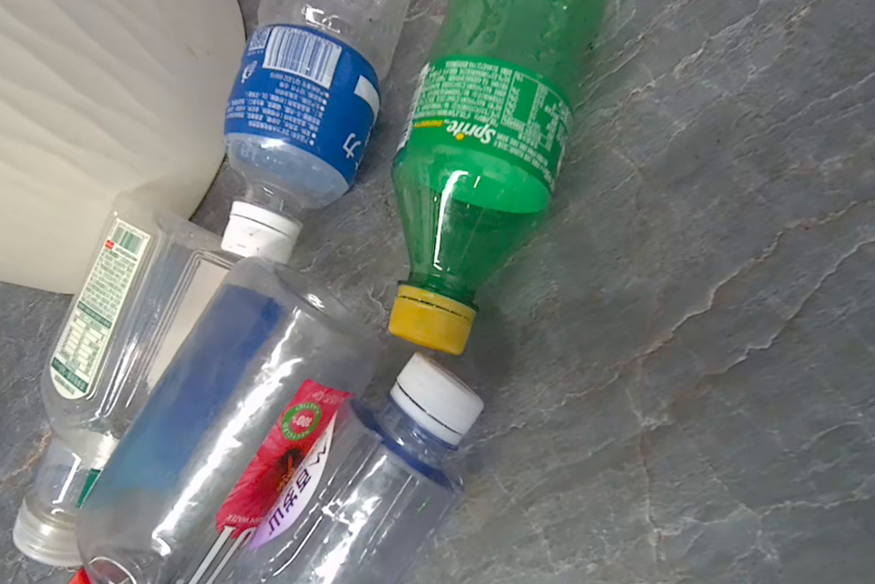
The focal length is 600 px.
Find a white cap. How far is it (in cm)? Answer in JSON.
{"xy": [431, 394], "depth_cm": 20.9}
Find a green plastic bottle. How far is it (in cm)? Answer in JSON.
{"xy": [479, 157], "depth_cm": 20.3}
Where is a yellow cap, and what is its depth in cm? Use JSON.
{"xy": [431, 320], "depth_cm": 21.3}
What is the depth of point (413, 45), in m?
0.29
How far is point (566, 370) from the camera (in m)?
0.23
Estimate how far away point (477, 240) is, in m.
0.21
